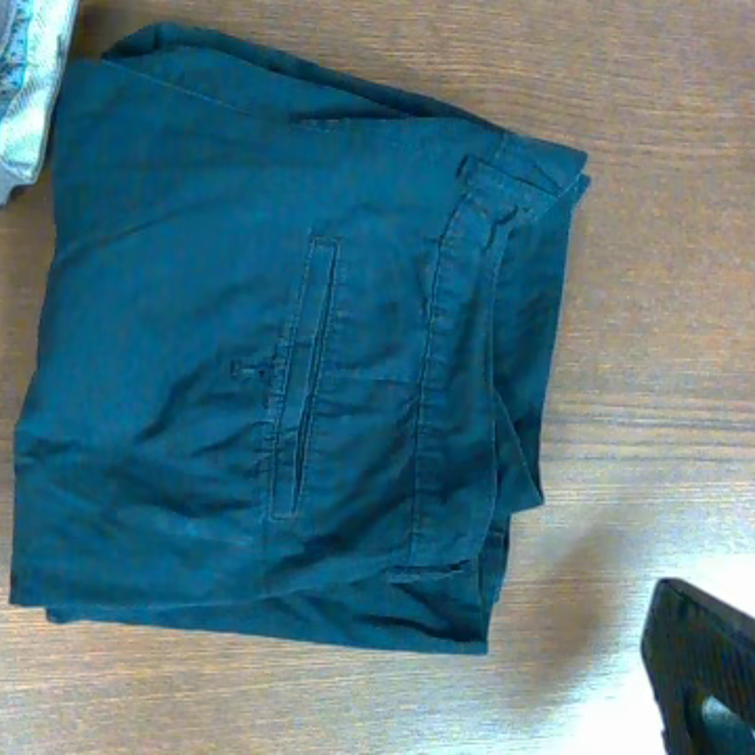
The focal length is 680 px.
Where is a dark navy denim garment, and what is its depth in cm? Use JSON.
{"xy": [279, 428], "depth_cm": 32.6}
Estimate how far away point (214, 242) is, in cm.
30.8
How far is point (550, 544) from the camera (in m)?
0.380
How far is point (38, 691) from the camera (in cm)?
33.4
